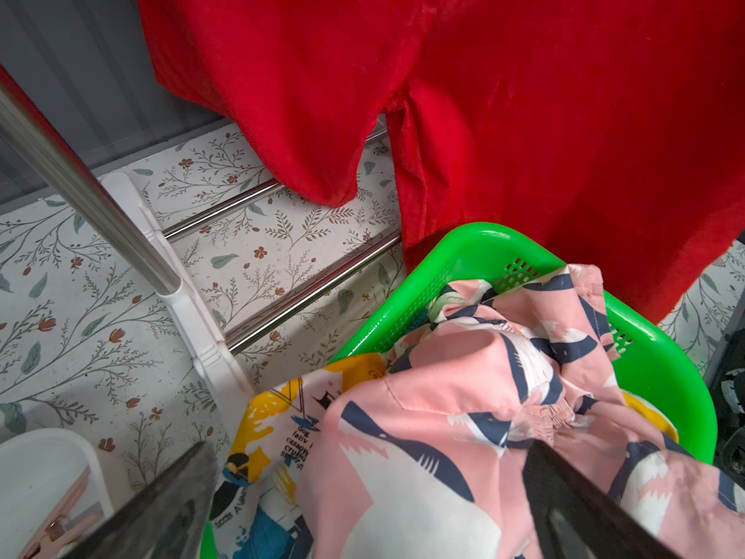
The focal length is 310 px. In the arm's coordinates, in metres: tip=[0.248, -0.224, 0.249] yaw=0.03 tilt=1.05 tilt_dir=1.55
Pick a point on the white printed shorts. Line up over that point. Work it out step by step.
White printed shorts: at (269, 435)
Going straight down, the gripper lands at: (359, 467)
Offset right in the picture ≈ -0.049 m
Offset up in the picture ≈ 0.018 m
Picture right, in the arm's axes = (cos(yaw), sin(yaw)) = (cos(0.03), sin(0.03)) = (1.000, 0.030)
Picture up, in the arm's axes = (-sin(yaw), cos(yaw)) = (-0.030, 1.000)
Move = offset right * picture right + offset up * picture up = -0.049 * (1.000, 0.030) + 0.018 * (-0.030, 1.000) = (-0.050, 0.017) m
Target = tip + move = (0.248, -0.224) + (-0.050, 0.017) = (0.198, -0.207) m
Distance to move = sqrt((-0.050)^2 + 0.017^2) = 0.053 m
Already lined up (within 0.02 m)? 0.053 >= 0.02, so no
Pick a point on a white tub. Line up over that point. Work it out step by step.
White tub: at (17, 464)
Going straight down, the gripper lands at: (359, 467)
Offset right in the picture ≈ -0.250 m
Offset up in the picture ≈ 0.008 m
Picture right, in the arm's axes = (cos(yaw), sin(yaw)) = (cos(0.03), sin(0.03)) = (1.000, 0.030)
Picture up, in the arm's axes = (-sin(yaw), cos(yaw)) = (-0.030, 1.000)
Move = offset right * picture right + offset up * picture up = -0.250 * (1.000, 0.030) + 0.008 * (-0.030, 1.000) = (-0.250, 0.001) m
Target = tip + move = (0.248, -0.224) + (-0.250, 0.001) = (-0.002, -0.223) m
Distance to move = sqrt((-0.250)^2 + 0.001^2) = 0.250 m
Already lined up (within 0.02 m)? 0.250 >= 0.02, so no
